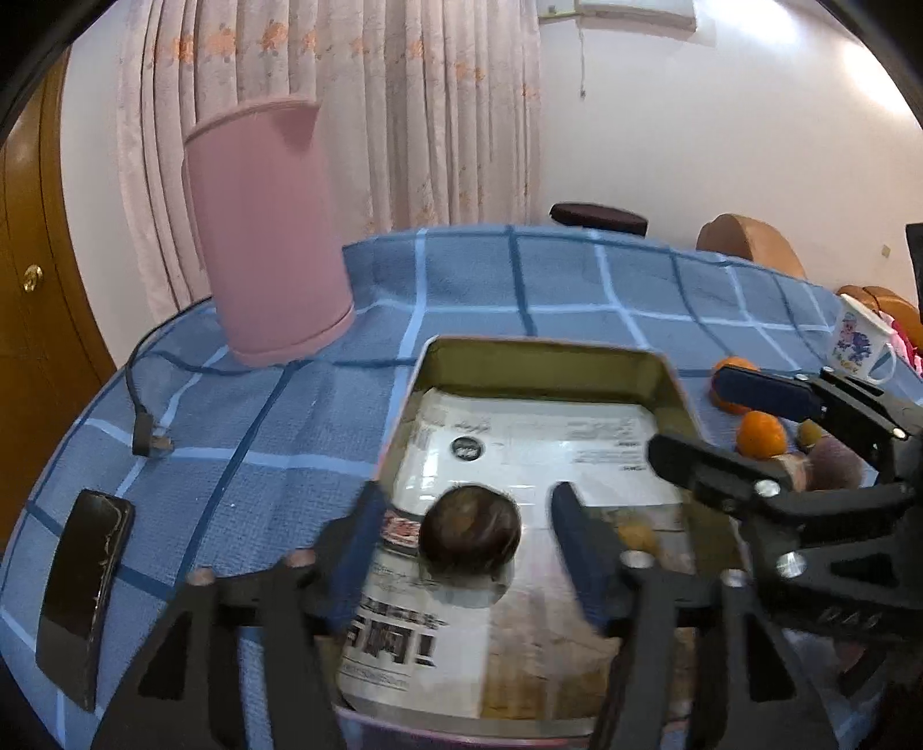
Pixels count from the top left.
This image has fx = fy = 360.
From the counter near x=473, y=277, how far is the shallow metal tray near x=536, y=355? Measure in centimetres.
18.5

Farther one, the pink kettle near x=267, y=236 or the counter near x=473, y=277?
counter

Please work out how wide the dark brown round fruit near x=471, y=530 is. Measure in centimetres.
4.0

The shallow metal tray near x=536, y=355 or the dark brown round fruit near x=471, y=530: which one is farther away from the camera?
shallow metal tray

